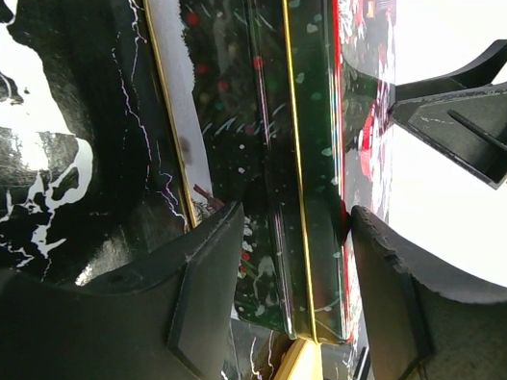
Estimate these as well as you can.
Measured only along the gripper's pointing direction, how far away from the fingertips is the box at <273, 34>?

24 millimeters.

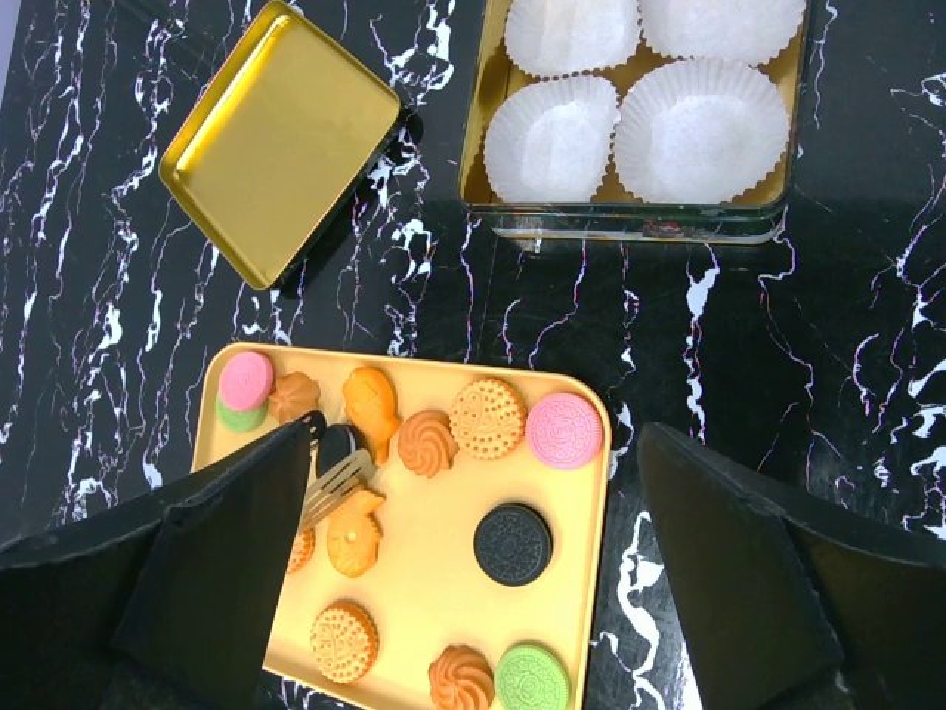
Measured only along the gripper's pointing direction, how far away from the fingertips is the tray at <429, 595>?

40 millimeters.

